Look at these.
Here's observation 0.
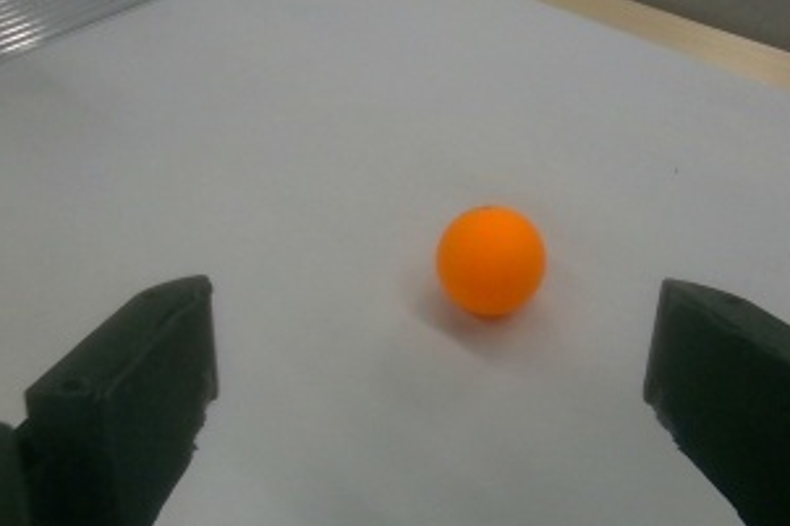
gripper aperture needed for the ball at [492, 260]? The span of the ball at [492, 260] from edge to edge is 4 cm.
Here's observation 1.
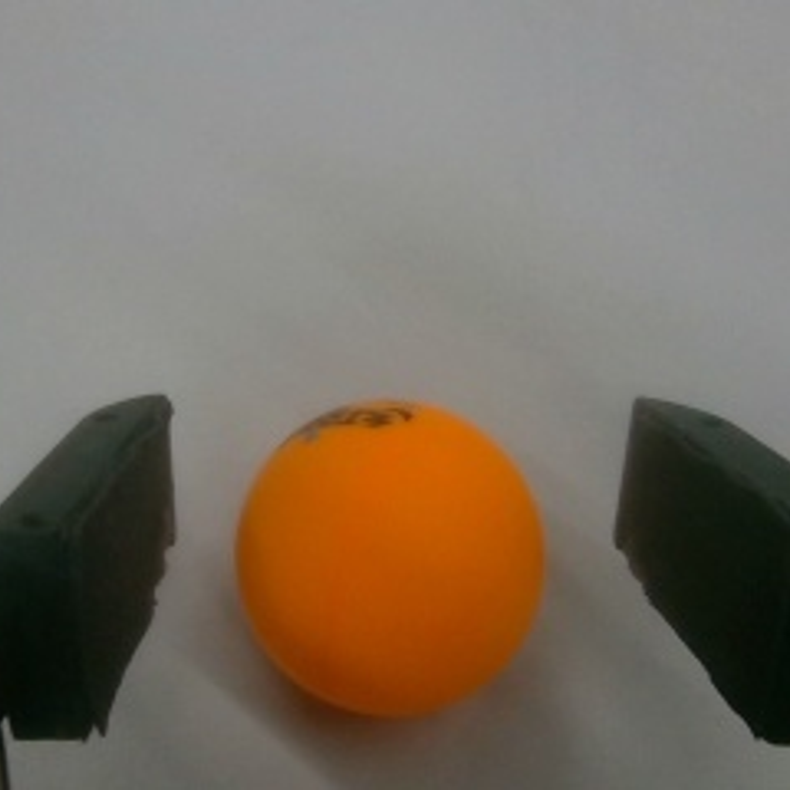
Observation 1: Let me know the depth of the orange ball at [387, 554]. From where the picture was taken, the orange ball at [387, 554] is about 8 cm away.
